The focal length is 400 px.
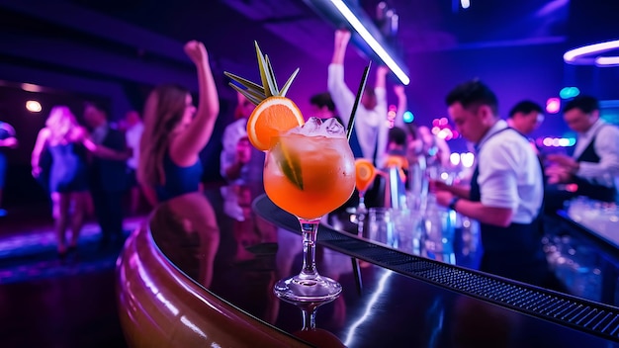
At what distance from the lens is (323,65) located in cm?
696

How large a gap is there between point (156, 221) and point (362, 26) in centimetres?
210

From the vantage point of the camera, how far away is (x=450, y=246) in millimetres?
1563

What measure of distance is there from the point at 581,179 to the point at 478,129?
2211 mm

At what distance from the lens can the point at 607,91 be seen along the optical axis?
606 cm

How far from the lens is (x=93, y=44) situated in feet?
18.0

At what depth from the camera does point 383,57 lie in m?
3.91

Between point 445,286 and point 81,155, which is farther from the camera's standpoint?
point 81,155

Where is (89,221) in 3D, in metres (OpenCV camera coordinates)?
(-3.22, 0.70, 5.84)

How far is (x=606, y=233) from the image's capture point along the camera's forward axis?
206 centimetres

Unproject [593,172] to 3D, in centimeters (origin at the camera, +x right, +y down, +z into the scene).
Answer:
(269, -1, 378)

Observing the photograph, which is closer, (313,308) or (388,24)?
(313,308)

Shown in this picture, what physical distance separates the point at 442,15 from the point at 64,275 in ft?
20.3

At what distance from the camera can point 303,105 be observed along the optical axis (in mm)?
6805

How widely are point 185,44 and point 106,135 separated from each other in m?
1.79

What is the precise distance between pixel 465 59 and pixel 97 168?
6890 mm

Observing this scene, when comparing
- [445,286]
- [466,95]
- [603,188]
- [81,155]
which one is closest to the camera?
[445,286]

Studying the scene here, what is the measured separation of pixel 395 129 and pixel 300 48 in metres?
3.42

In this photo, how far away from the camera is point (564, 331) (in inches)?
23.3

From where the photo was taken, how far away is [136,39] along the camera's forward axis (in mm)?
5828

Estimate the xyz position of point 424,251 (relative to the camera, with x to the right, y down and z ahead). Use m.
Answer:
(0.39, 0.26, 1.34)

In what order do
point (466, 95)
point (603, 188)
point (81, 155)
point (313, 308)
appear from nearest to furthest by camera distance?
point (313, 308), point (466, 95), point (603, 188), point (81, 155)

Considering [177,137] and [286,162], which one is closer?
[286,162]
